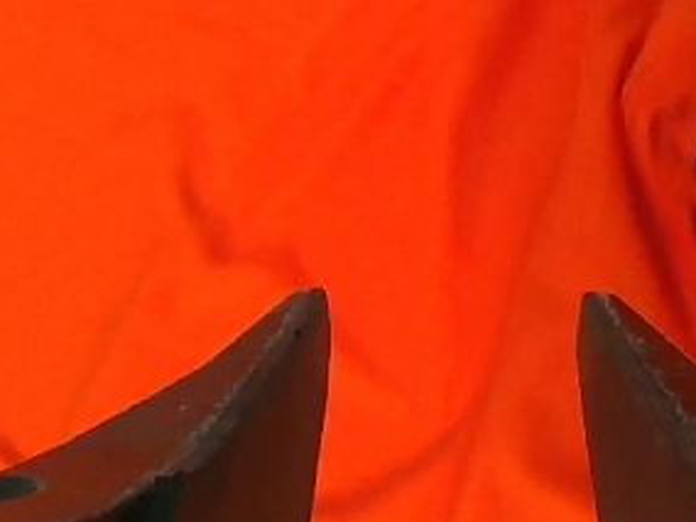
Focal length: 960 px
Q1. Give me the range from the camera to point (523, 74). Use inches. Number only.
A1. 13.2

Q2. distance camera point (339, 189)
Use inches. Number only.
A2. 15.0

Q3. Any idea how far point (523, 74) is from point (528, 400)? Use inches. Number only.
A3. 4.5

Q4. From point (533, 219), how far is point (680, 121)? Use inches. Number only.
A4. 2.5

